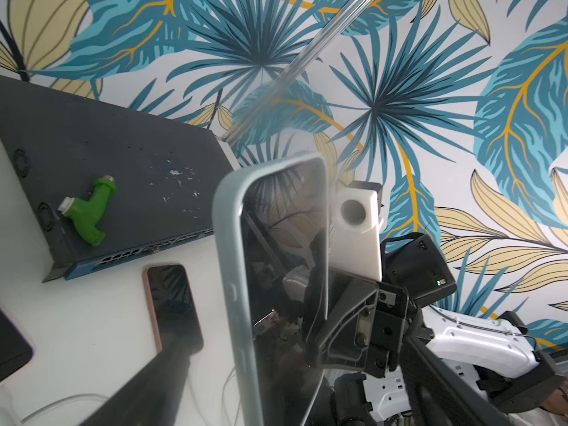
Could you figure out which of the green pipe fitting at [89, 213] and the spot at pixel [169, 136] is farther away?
The spot at pixel [169, 136]

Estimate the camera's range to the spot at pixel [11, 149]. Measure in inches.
13.4 inches

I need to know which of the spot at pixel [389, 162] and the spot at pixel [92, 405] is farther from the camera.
The spot at pixel [389, 162]

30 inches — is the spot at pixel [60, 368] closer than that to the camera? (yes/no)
Yes

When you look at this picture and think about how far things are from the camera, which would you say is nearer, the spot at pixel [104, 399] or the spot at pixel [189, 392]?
The spot at pixel [104, 399]

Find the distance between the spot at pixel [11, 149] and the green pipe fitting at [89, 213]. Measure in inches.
5.6 inches

